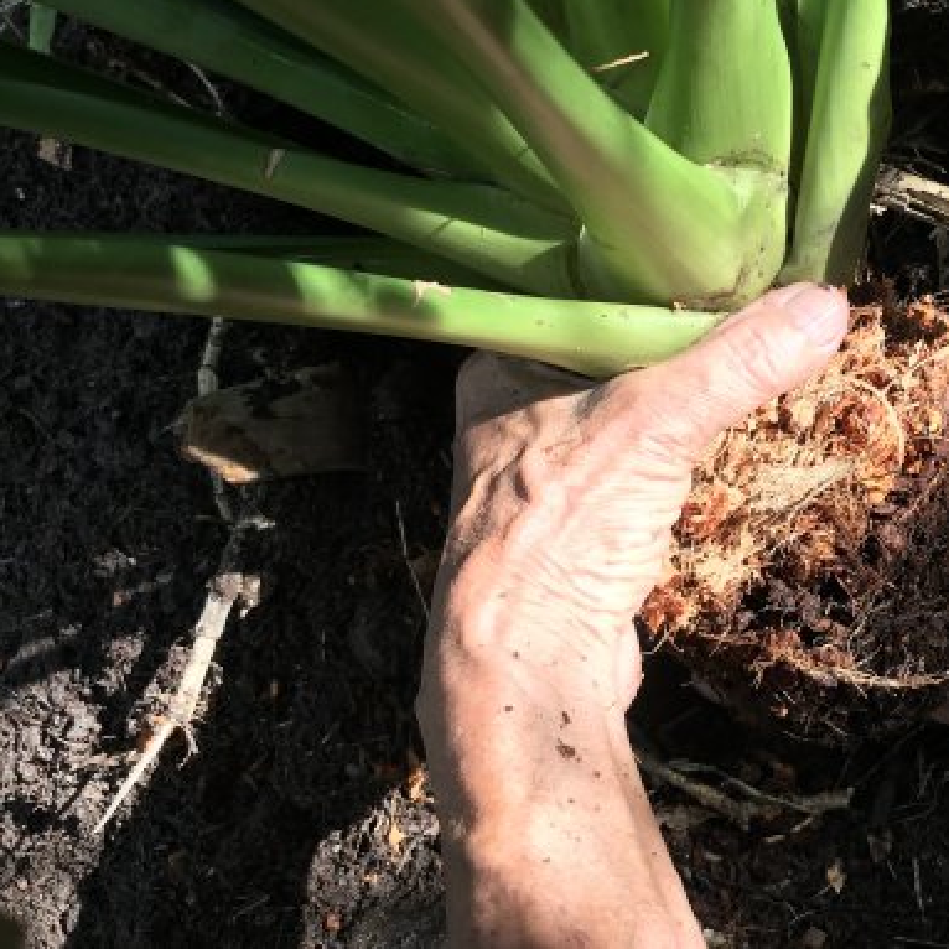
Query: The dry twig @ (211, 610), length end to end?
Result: 18.7cm
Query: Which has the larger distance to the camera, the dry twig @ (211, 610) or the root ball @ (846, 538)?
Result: The dry twig
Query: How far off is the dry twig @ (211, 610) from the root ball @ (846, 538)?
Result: 26.6cm
